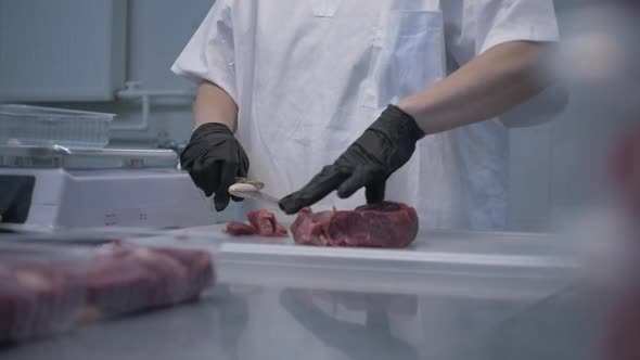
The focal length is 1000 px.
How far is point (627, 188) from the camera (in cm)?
68.2
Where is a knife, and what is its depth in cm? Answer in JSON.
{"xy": [253, 192], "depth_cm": 156.3}
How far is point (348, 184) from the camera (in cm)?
146.5
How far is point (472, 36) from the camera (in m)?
1.670
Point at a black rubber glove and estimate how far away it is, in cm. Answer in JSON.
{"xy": [363, 163], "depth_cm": 150.7}
